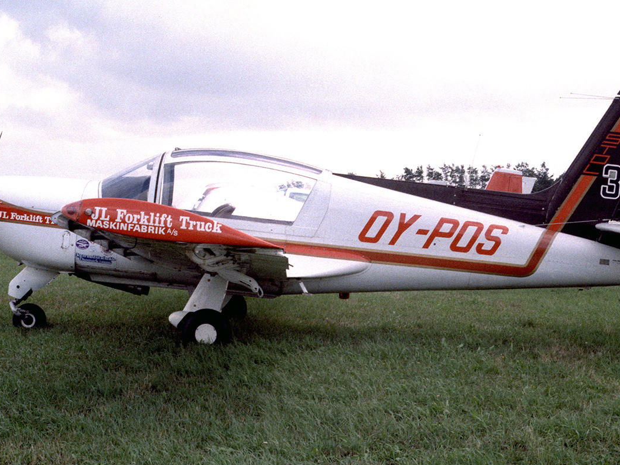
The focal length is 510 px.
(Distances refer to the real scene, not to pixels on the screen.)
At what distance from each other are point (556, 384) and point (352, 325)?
2954 mm

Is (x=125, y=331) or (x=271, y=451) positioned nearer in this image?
(x=271, y=451)

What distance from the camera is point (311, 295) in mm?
9535

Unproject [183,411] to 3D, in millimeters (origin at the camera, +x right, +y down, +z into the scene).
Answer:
(-939, 1338, 3919)

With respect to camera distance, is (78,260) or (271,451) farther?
(78,260)

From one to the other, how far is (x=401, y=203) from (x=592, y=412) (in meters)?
2.98

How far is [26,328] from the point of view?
250 inches

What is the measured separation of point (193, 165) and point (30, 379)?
260 cm

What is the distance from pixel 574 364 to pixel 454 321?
2171mm

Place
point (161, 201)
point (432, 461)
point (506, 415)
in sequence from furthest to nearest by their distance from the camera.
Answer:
point (161, 201) → point (506, 415) → point (432, 461)

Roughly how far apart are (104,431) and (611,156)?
580 centimetres

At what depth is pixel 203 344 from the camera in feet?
17.8

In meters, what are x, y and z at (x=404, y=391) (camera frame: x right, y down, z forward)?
(0.78, 1.30, 4.14)

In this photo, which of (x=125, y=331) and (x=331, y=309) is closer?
(x=125, y=331)

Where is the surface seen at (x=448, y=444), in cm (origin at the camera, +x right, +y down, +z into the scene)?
(90, 138, 328)

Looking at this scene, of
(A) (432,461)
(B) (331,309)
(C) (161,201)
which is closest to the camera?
(A) (432,461)

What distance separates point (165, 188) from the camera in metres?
5.80

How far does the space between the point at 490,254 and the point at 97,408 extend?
420 cm

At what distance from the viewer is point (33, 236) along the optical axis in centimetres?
609

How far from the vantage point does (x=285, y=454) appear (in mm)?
3250

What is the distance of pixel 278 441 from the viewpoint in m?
3.39

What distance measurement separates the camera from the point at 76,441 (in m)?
3.49

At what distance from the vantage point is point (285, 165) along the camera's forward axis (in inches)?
234
